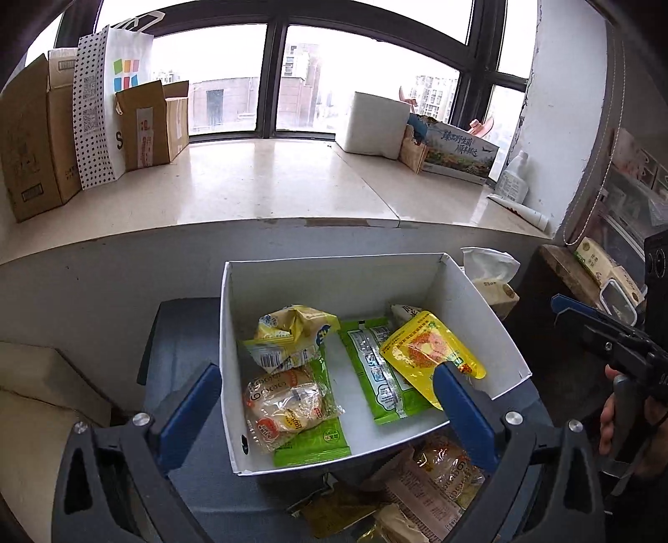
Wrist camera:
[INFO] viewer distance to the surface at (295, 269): 28.4 cm.
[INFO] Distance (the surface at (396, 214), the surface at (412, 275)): 10.5 cm.
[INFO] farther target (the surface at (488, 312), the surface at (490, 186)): The surface at (490, 186).
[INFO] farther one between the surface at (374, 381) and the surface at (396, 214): The surface at (396, 214).
